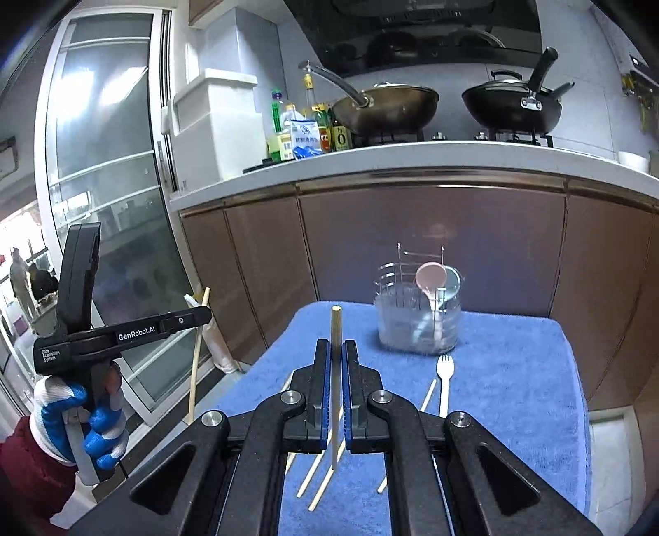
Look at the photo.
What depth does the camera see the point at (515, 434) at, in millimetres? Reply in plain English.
Looking through the camera, the point at (515, 434) is about 220 mm away.
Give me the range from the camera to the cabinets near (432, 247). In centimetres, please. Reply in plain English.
Along the camera's viewing axis, the cabinets near (432, 247) is 46.2 cm out.
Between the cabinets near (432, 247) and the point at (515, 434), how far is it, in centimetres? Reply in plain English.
The distance of the point at (515, 434) from the cabinets near (432, 247) is about 36.1 cm.
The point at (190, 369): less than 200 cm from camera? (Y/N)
Y.
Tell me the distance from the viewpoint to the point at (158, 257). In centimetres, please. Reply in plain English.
The distance from the camera to the point at (158, 257) is 87.5 cm.
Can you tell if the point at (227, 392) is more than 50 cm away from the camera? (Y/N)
N.
